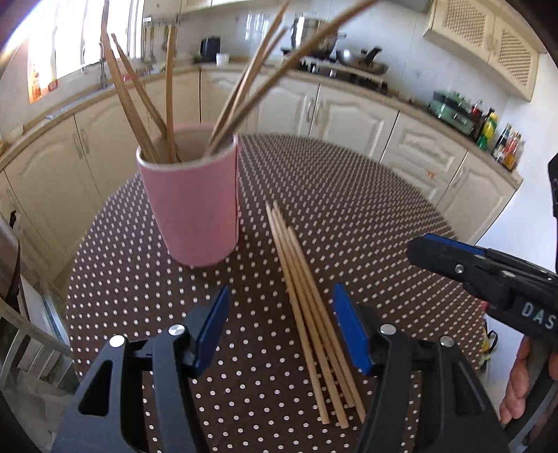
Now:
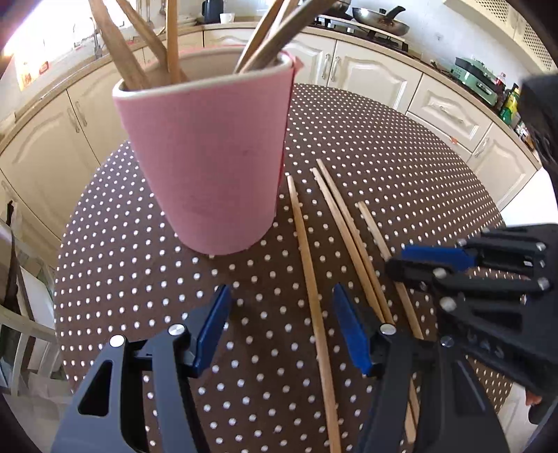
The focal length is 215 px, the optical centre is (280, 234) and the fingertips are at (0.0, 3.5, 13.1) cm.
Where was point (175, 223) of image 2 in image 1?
[169, 244]
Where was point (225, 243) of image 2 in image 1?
[200, 258]
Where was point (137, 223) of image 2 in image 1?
[141, 242]
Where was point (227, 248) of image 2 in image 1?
[202, 261]
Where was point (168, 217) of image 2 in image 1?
[164, 239]
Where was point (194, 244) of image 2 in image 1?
[180, 258]
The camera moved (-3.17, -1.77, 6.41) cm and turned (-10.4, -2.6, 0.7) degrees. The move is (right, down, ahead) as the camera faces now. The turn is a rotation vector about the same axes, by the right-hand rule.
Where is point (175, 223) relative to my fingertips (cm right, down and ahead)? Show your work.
Same point in image 1: (169, 244)
Lens distortion: too large to triangulate
Estimated depth ≈ 11.6 cm
Right of the camera ≈ -6.2 cm
Down from the camera ≈ -0.6 cm
From the fingertips = (right, down, depth) - fingertips = (-6.2, -0.6, 11.6) - (0.0, 3.5, 13.1) = (-6.2, -4.1, -1.5) cm
Between the fingers? no
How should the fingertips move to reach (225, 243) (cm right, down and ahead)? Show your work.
Same point in image 1: (200, 258)
Lens distortion: small
Without the rotation = (200, 258) rotated by (10.4, 2.6, -0.7) degrees = (211, 220)
Parallax in y = 220 - 243 = -23 px
Pixels from centre = 220 - 234 = -14 px
Depth = (focal length · move down - pixels from centre · move ahead) / parallax = (215 · (-1.77) - (-14) · 6.41) / (-23) = (-380.55 - (-89.74)) / (-23) = -290.81 / (-23) = 12.6 cm
Right of the camera = (x - centre x) · depth / focal length = (225 - 280) · 12.6 / 215 = -3.2 cm
Down from the camera = (y - centre y) · depth / focal length = (243 - 234) · 12.6 / 215 = 0.5 cm
From the fingertips = (right, down, depth) - fingertips = (-3.2, 0.5, 12.6) - (0.0, 3.5, 13.1) = (-3.2, -3.0, -0.5) cm
Between the fingers? no
